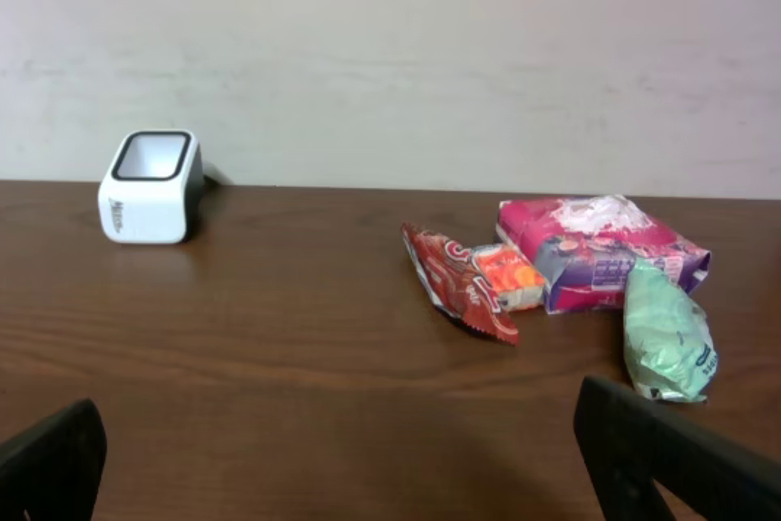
Query: Is the red-orange packet at [463, 295] beyond where the jaws end up after a 120 mm advance along their pointing direction?
[A] No [B] Yes
Result: B
Query: Along the approach axis only, how far from the fingertips to the pale green packet at [671, 359]?
[A] 348 mm [B] 165 mm [C] 505 mm [D] 239 mm
Result: B
Query: I'm aiming for the pale green packet at [671, 359]: left or right from here?
[A] left [B] right
Result: B
Query: how far ahead of the gripper tips is the white barcode scanner at [151, 188] along its axis
[A] 245 mm [B] 368 mm
Result: B
